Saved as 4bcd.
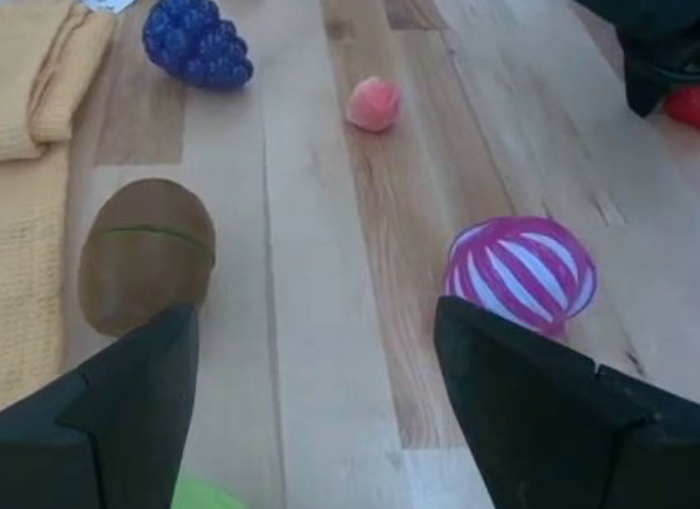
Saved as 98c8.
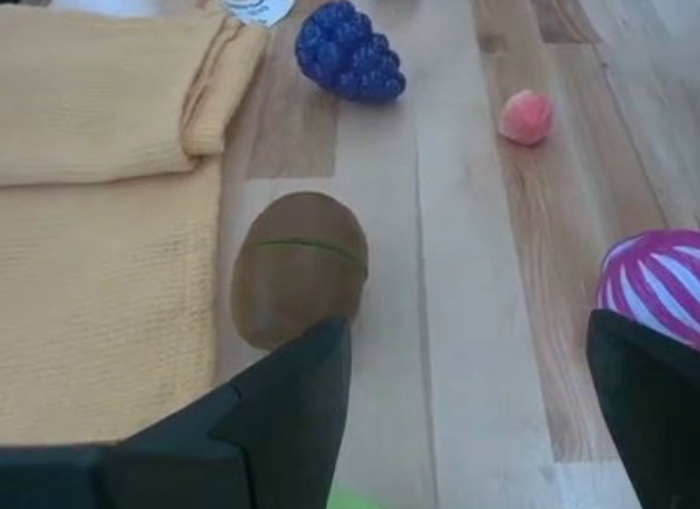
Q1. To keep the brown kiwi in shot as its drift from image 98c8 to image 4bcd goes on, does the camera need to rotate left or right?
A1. Left.

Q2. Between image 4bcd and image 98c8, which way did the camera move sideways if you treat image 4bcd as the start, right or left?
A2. Left.

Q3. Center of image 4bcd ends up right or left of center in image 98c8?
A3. Right.

